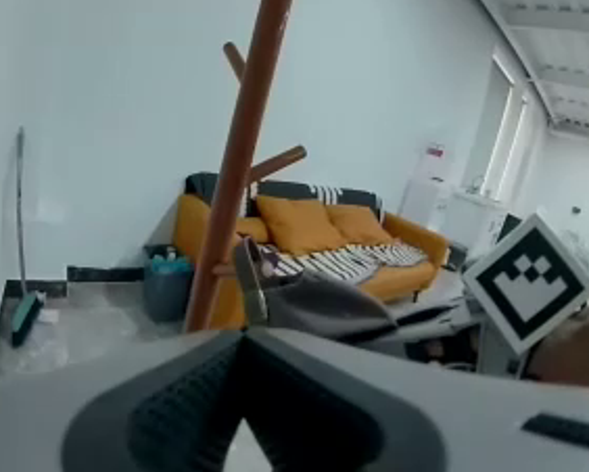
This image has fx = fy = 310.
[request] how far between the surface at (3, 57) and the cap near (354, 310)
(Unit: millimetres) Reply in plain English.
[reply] distance from the surface at (3, 57) to the cap near (354, 310) is roughly 1064 mm
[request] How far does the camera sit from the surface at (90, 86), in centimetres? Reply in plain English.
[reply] The camera sees the surface at (90, 86) at a depth of 95.9 cm.
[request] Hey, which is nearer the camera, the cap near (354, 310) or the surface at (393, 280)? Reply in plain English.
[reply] The nearer to the camera, of the cap near (354, 310) and the surface at (393, 280), is the cap near (354, 310).
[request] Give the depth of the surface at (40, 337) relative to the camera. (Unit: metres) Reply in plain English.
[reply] The surface at (40, 337) is at a depth of 0.987 m.
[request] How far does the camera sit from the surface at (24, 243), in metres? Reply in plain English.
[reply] The camera is separated from the surface at (24, 243) by 1.054 m.
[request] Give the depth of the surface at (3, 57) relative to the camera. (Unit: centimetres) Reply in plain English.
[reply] From the lens, the surface at (3, 57) is about 56.3 cm away.
